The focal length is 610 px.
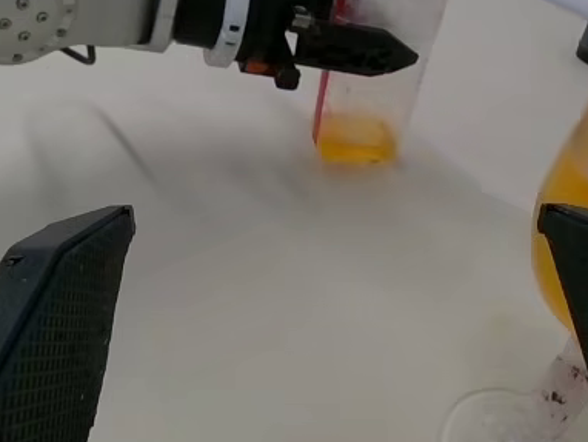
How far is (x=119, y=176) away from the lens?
1.229ft

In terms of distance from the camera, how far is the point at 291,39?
0.36 metres

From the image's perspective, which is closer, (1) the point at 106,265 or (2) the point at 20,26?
(1) the point at 106,265

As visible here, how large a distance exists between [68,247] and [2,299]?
1.3cm

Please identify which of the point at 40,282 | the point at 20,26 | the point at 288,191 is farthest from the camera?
the point at 288,191

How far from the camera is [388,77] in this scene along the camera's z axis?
37.5cm

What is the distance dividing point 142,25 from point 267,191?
128 millimetres

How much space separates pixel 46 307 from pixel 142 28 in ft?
0.89

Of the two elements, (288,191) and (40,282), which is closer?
(40,282)

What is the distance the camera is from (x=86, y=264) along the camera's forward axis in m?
0.08

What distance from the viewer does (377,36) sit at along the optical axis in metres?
0.35

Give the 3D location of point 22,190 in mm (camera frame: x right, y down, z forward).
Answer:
(-162, -18, 354)

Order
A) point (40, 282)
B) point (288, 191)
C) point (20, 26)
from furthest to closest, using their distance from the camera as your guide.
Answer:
point (288, 191)
point (20, 26)
point (40, 282)

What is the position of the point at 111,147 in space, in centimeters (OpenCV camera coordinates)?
(-12.2, -4.9, 39.8)

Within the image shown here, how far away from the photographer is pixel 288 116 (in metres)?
0.45

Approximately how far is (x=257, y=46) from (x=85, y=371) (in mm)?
279

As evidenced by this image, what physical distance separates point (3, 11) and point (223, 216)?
0.16 m

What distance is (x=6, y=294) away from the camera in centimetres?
6.9

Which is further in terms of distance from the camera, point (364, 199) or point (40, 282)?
point (364, 199)

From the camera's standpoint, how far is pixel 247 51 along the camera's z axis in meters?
0.34

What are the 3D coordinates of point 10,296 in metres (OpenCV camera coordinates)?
(-0.032, 0.009, 0.068)

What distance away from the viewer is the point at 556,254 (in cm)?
10.4
